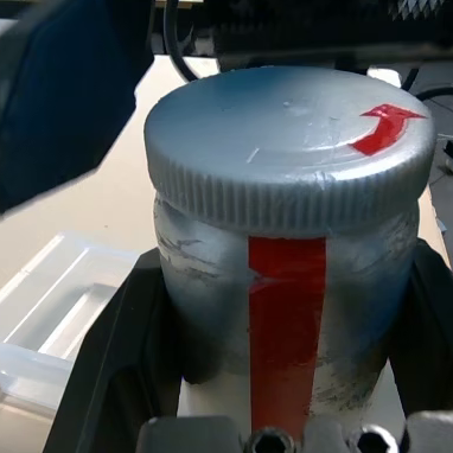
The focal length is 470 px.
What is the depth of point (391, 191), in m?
0.076
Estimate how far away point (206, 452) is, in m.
0.066
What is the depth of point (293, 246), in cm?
7.8
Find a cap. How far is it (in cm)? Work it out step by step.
Location: (286, 152)
Edge pixels: (147, 151), (432, 151)
Size in pixels = 432 - 147 = 285 px
Actual size ≈ 5.0 cm
Depth = focal length × actual size / size in pixels = 470 × 5.0 / 285 = 8.2 cm
